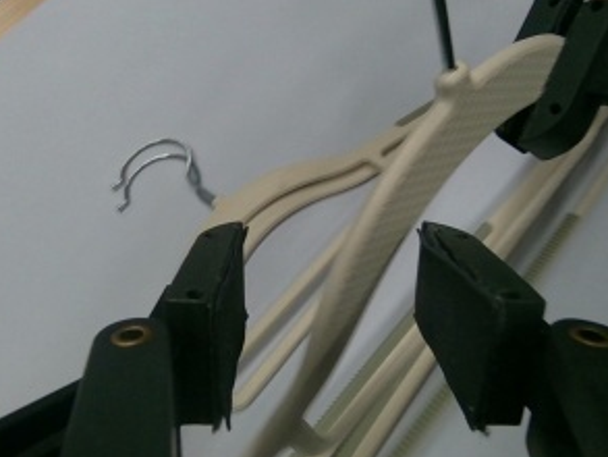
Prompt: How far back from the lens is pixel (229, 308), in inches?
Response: 3.4 in

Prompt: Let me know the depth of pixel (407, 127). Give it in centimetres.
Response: 26.7 cm

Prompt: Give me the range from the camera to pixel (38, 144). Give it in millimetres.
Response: 302 mm

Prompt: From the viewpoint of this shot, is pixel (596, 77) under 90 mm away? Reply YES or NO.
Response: NO

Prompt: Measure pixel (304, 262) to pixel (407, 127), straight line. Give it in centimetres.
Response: 10.3 cm

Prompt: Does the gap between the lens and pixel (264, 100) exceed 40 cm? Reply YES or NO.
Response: NO

